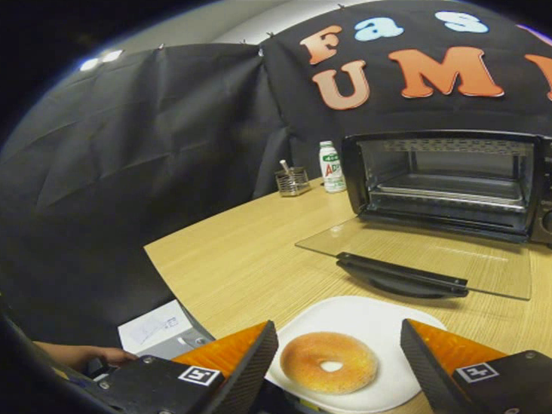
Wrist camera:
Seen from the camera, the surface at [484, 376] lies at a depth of 4 cm.
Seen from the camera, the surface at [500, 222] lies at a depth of 23 cm.
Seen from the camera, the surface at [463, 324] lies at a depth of 16 cm.
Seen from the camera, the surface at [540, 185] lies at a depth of 16 cm.
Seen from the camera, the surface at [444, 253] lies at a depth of 28 cm.
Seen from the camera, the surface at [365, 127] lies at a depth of 100 cm.
